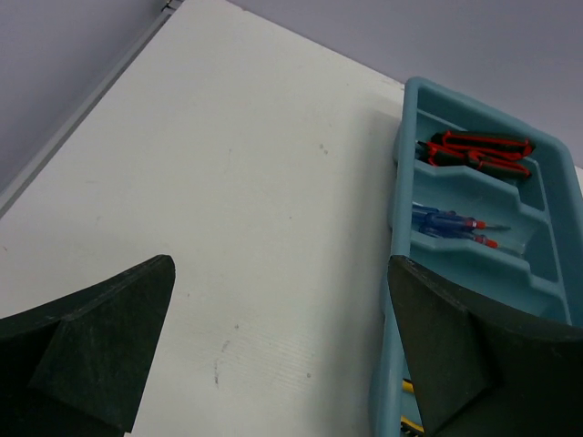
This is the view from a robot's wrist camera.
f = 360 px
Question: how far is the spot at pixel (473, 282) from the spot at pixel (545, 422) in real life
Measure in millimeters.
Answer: ~443mm

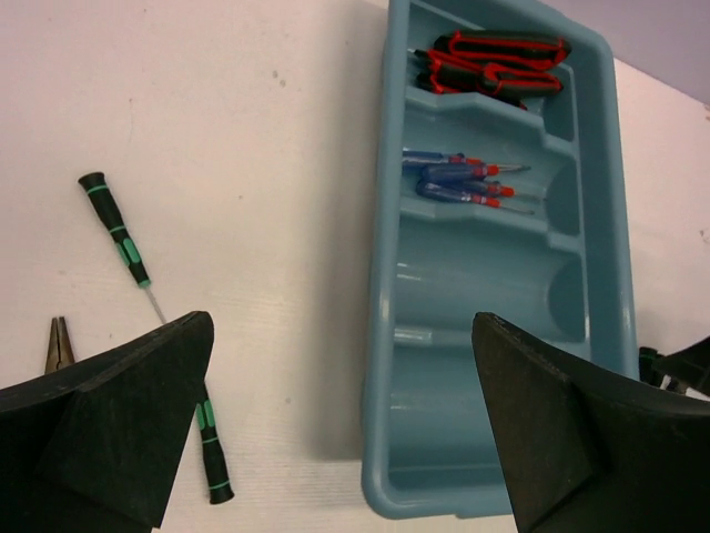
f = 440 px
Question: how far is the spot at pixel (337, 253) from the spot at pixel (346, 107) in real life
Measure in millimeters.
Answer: ~161mm

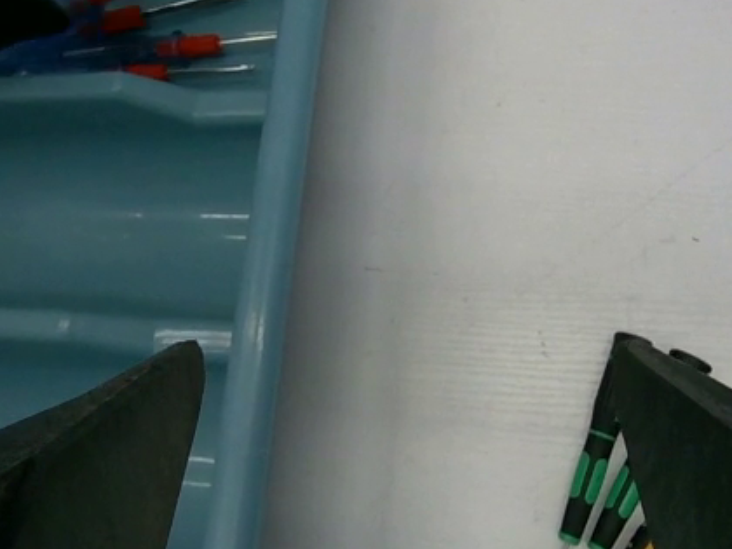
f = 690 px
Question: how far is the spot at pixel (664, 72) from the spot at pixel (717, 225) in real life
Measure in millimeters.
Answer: ~89mm

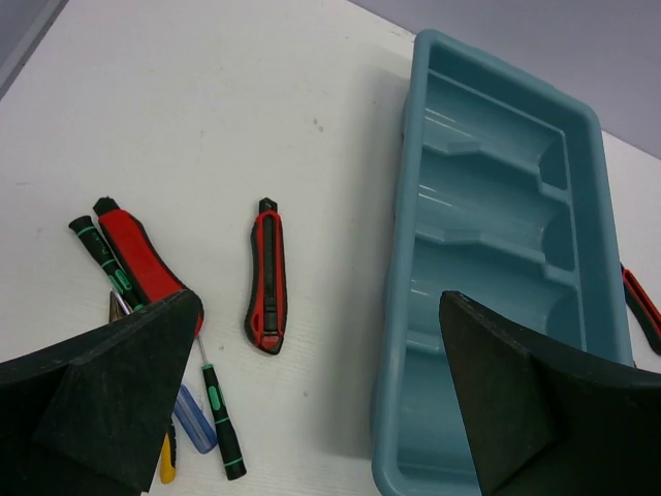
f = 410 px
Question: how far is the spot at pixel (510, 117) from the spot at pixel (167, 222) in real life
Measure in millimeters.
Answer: ~473mm

